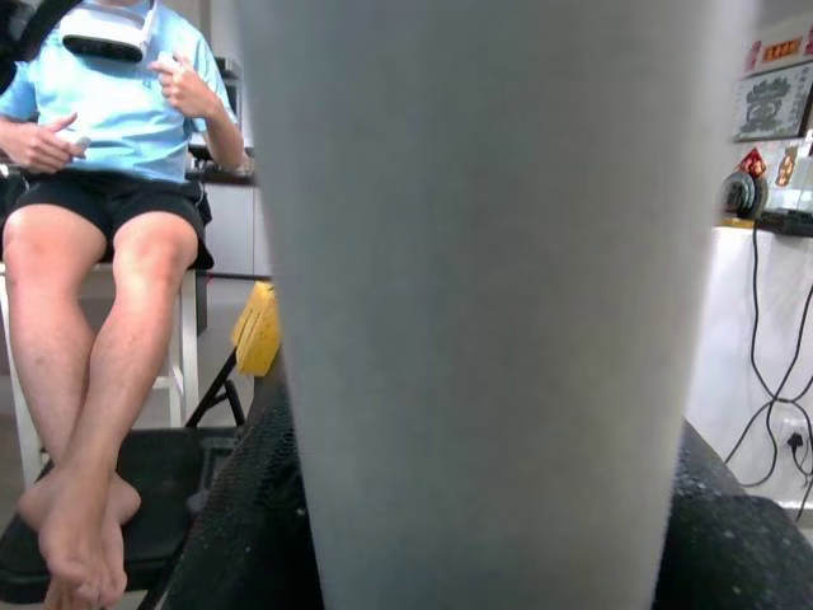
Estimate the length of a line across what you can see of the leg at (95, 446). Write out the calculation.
Actual span ≈ 66.5 cm
Endpoints: (67, 578), (147, 213)
Span in the image = √((147 − 67)² + (578 − 213)²) = 374 px
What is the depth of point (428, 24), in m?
0.04
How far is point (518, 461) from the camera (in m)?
0.06
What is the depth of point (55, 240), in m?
0.96
